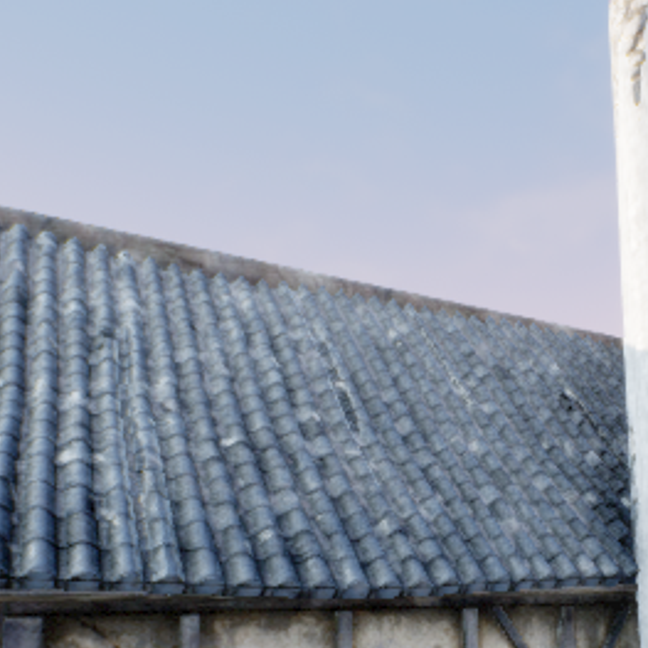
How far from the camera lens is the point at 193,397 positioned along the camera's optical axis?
17.6 ft

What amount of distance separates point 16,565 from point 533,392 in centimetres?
462

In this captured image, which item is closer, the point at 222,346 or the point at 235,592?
the point at 235,592

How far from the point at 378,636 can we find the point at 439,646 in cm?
43

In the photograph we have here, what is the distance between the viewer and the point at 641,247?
5480 mm

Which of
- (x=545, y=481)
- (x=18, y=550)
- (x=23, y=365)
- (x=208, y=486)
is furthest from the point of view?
(x=545, y=481)

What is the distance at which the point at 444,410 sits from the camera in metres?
6.19

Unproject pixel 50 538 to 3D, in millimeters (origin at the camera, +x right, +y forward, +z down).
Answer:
(-1220, 3810, 1007)

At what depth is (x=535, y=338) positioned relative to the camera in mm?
8230

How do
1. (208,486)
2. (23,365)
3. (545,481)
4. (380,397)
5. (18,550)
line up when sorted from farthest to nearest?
1. (380,397)
2. (545,481)
3. (23,365)
4. (208,486)
5. (18,550)

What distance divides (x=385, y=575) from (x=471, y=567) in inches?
23.2

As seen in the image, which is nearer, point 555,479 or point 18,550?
point 18,550

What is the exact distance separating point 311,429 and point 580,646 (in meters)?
2.38

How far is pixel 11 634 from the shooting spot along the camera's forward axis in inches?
153

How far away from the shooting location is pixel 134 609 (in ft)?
13.4

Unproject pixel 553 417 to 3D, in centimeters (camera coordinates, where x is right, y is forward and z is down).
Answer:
(201, 663, 81)

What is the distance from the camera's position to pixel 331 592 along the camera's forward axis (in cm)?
402

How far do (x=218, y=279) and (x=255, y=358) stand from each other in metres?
1.26

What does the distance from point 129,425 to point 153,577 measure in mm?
1330

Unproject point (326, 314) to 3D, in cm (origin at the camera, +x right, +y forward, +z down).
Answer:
(7, 722, -5)

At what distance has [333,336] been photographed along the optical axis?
6.87m

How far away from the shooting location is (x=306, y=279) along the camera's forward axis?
7.61m

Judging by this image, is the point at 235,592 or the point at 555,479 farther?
the point at 555,479
